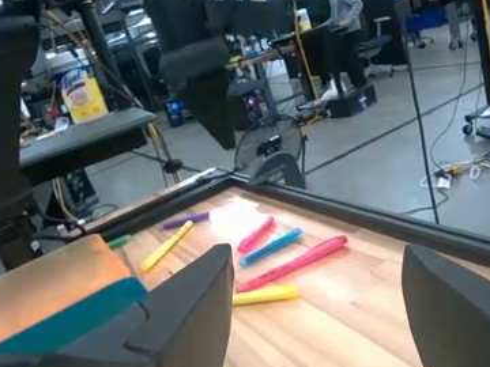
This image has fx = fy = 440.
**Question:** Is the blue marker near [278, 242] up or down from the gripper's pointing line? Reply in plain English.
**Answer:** Go down.

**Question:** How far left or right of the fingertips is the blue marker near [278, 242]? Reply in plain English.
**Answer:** Roughly 1.2 centimetres left.

